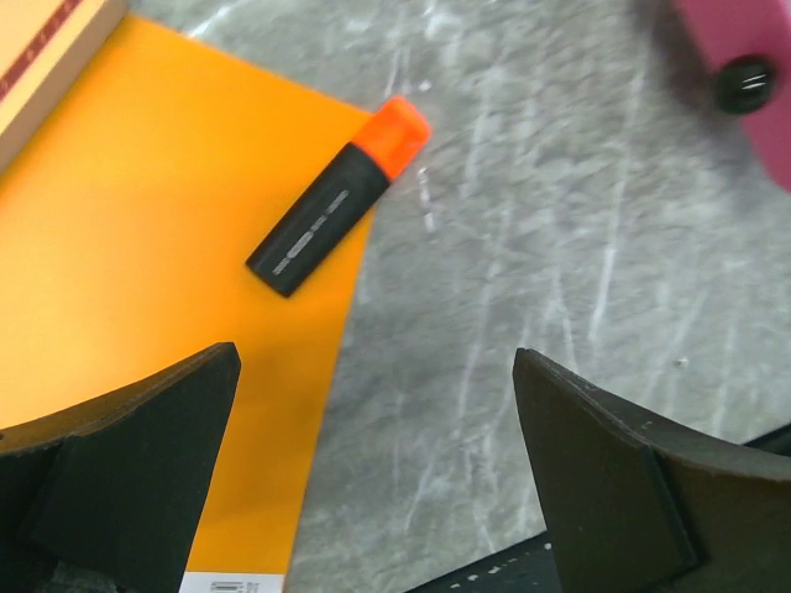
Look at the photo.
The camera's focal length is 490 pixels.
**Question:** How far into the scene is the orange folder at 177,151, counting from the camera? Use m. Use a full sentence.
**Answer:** The distance from the camera to the orange folder at 177,151 is 0.20 m.

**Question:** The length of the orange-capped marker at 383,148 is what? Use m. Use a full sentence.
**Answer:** The maximum extent of the orange-capped marker at 383,148 is roughly 0.11 m.

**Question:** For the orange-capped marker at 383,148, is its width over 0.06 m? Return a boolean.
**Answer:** False

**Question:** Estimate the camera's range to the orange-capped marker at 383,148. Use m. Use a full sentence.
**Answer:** Seen from the camera, the orange-capped marker at 383,148 lies at a depth of 0.22 m.

